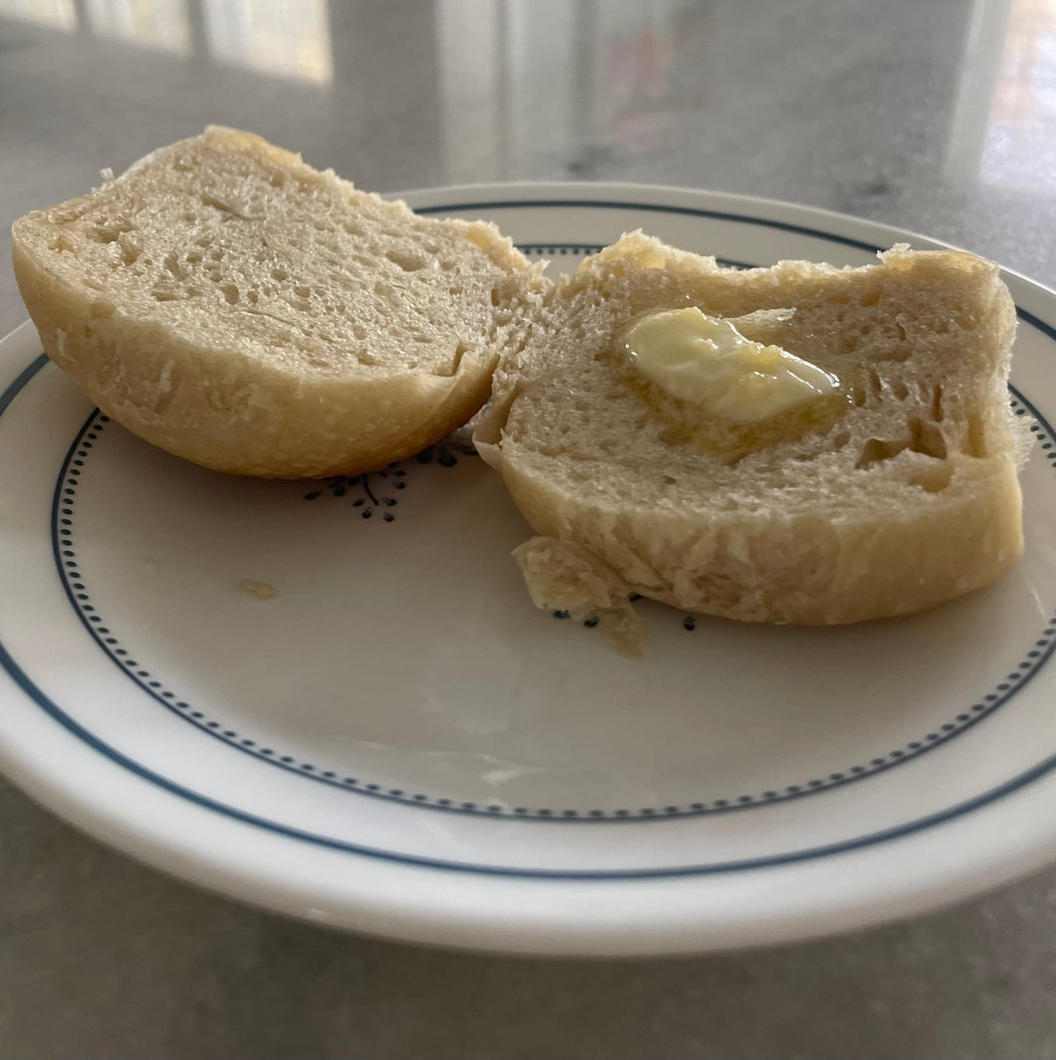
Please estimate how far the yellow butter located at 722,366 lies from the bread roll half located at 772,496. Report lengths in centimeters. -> around 2.2 cm
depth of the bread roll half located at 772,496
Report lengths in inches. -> around 8.4 in
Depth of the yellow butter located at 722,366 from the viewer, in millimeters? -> around 225 mm
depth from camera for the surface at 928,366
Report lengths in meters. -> around 0.228 m
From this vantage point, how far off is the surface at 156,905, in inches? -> around 7.7 in
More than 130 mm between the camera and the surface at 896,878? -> yes
